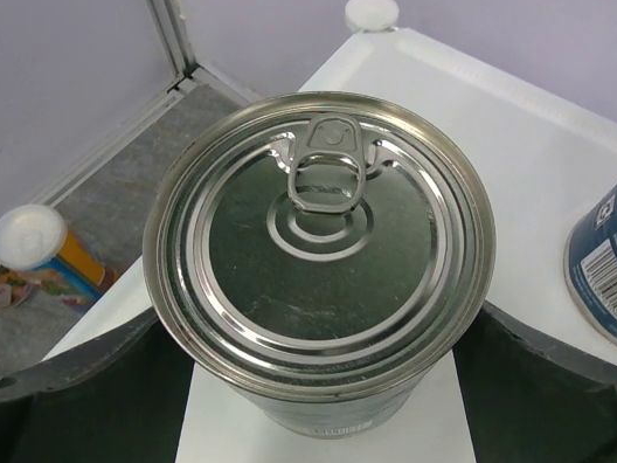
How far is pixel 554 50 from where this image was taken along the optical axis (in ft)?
1.087

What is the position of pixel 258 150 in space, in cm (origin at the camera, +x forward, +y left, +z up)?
(11.9, 1.3, 2.1)

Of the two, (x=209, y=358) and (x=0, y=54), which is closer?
(x=209, y=358)

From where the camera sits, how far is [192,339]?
0.099 meters

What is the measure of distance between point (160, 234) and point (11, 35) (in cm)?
57.0

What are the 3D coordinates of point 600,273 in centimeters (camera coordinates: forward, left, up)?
(19.1, -12.7, -1.8)

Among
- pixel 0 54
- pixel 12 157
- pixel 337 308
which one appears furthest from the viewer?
pixel 12 157

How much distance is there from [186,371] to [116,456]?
0.042 metres

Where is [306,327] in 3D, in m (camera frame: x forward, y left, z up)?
(0.099, 0.000, -0.021)

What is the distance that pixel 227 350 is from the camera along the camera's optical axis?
0.098 metres

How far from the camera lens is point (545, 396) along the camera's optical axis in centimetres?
7.7

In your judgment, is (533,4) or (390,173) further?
(533,4)

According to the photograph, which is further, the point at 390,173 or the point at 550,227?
the point at 550,227

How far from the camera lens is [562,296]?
0.209 m

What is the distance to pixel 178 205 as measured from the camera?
11.4cm

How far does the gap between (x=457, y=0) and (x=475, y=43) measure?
0.037m

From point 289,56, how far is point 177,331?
51.6 centimetres

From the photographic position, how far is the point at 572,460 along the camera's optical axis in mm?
68

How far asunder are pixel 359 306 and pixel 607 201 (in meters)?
0.156

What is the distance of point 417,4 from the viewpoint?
1.261 feet

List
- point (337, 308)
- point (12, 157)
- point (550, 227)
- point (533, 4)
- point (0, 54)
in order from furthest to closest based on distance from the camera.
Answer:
1. point (12, 157)
2. point (0, 54)
3. point (533, 4)
4. point (550, 227)
5. point (337, 308)

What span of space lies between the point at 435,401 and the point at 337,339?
0.379 ft

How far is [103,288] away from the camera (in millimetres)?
513
